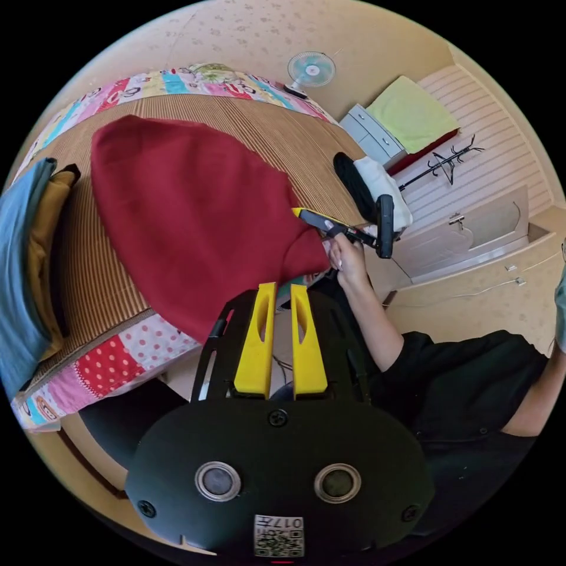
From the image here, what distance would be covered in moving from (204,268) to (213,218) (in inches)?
3.46

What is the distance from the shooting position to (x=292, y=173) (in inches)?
18.01

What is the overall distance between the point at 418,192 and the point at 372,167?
2.137 metres

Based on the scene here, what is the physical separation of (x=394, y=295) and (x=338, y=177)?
1829 mm

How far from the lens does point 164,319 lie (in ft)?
0.667

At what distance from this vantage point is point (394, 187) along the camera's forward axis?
573 millimetres

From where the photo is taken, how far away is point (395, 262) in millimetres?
2277

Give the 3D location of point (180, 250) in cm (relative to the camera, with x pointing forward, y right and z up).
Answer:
(22.4, -16.2, 5.9)

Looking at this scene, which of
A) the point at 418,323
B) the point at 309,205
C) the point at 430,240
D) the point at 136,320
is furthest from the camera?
the point at 430,240

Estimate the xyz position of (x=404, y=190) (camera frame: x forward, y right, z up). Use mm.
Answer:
(1838, 1799, 1467)

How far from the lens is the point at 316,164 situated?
1.815 ft

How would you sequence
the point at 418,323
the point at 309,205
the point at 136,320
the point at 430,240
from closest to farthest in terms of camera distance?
the point at 136,320, the point at 309,205, the point at 418,323, the point at 430,240

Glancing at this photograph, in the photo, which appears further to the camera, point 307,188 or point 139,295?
point 307,188

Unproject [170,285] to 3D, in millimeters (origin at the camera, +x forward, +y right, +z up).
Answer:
(210, -167, 5)

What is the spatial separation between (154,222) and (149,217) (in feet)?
0.042

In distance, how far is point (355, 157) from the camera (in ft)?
2.643

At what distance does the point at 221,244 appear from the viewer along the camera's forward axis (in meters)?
0.255

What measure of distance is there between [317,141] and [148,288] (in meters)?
0.939

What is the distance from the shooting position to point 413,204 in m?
1.841

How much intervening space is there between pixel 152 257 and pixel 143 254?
1.5 cm

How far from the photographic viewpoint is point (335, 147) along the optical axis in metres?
0.713

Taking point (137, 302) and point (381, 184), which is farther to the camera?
point (381, 184)

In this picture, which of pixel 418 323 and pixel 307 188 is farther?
pixel 418 323
